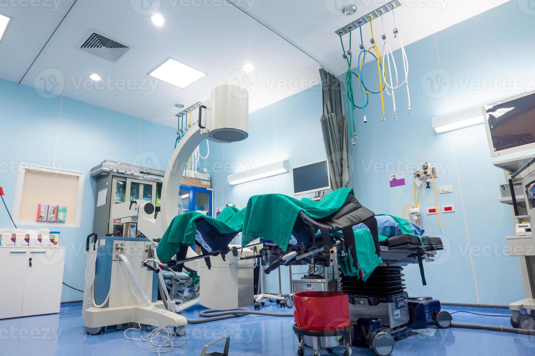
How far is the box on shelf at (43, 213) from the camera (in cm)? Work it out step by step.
Edges: (43, 204), (41, 221)
Real size: about 25.6 cm
Apparent size = sqrt((43 - 41)^2 + (221 - 204)^2) = 17 px
Focal length: about 330 px
Distance from the camera = focal length * real size / apparent size = 330 * 25.6 / 17 = 496.9 cm
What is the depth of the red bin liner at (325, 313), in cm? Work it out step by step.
Edges: (293, 312), (349, 312)
Real size: about 31.8 cm
Apparent size = 349 - 293 = 56 px
Distance from the camera = focal length * real size / apparent size = 330 * 31.8 / 56 = 187.4 cm
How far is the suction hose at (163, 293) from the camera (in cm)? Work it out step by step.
Edges: (156, 276), (169, 309)
Real size: about 33.4 cm
Apparent size = sqrt((169 - 156)^2 + (309 - 276)^2) = 35 px
Distance from the camera = focal length * real size / apparent size = 330 * 33.4 / 35 = 314.9 cm
